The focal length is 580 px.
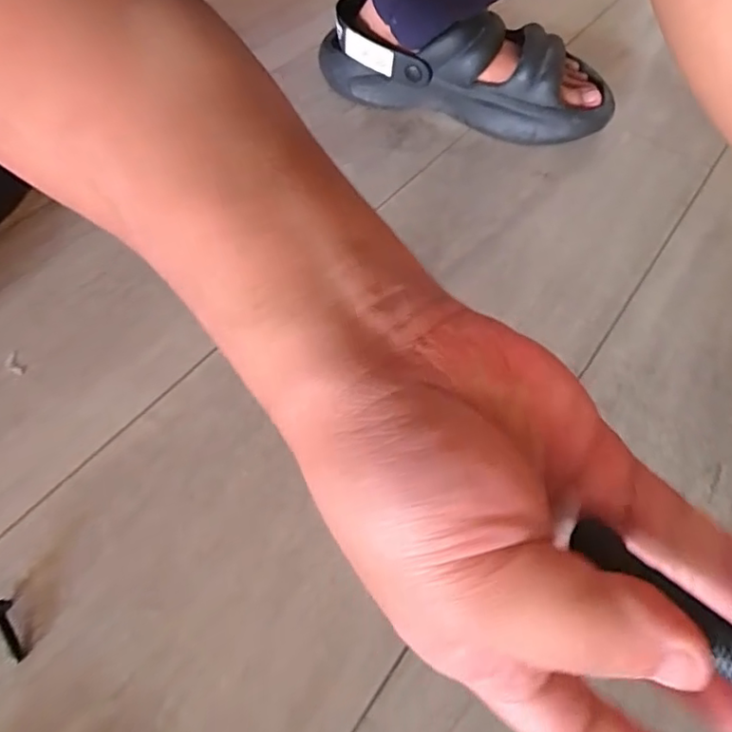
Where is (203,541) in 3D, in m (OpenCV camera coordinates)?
(-0.079, 0.085, 0.343)

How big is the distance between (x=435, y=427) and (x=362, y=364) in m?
0.027

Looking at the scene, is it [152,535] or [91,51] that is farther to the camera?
[152,535]

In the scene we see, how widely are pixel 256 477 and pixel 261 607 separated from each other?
6.5 cm

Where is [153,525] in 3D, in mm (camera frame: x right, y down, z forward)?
(-106, 77, 349)

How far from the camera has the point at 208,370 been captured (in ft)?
1.289

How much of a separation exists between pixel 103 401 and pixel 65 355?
0.046 meters

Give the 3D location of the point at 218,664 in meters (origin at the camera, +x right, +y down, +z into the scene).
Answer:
(-0.063, 0.132, 0.317)

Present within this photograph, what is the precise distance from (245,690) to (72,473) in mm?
151

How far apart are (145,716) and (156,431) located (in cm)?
13.6

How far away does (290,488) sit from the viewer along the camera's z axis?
0.351 m

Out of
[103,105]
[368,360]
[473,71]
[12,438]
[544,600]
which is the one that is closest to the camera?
[544,600]

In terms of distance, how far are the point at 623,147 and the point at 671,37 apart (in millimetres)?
329

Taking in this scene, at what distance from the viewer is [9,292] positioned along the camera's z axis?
444 millimetres

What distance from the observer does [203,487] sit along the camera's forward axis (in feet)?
1.174

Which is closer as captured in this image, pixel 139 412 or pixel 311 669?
pixel 311 669

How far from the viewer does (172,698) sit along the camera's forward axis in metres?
0.313

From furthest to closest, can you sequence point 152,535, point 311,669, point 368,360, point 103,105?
point 152,535
point 311,669
point 103,105
point 368,360

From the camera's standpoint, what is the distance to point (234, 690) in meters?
0.311

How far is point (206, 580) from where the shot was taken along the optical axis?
334mm

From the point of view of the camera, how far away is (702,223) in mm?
418

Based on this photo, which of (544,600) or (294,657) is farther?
(294,657)

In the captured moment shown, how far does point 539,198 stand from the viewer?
0.435 metres
